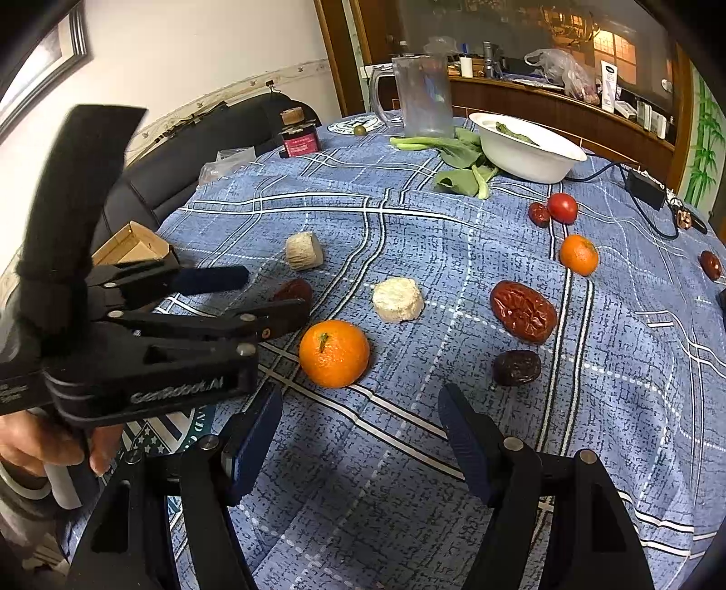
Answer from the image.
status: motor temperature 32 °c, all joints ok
Give me the range from the camera to the large orange at (335, 354). Round it. 0.13 metres
What's the distance to the spot at (521, 128) from the camera position? Round it. 0.27 metres
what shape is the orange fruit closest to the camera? round, like a ball
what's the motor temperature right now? the motor temperature is 32 °c.
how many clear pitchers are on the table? there's one clear pitcher on the table.
what's the gap in depth from the spot at (145, 371) to the spot at (223, 186)
Round it. 0.27 metres
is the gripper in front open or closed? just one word open
